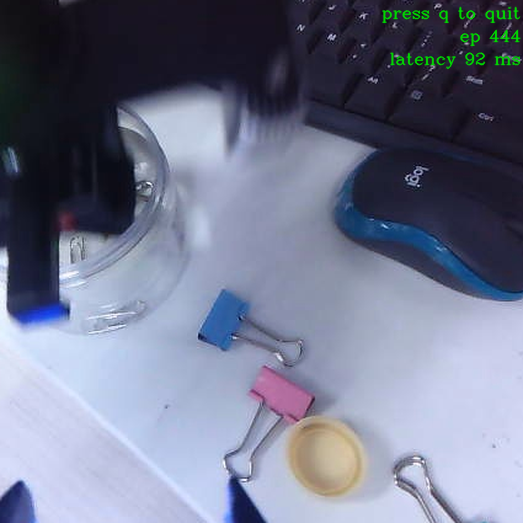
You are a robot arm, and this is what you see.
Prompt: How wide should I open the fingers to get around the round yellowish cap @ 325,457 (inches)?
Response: Roughly 1.2 inches

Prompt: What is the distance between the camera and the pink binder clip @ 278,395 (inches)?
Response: Roughly 9.7 inches

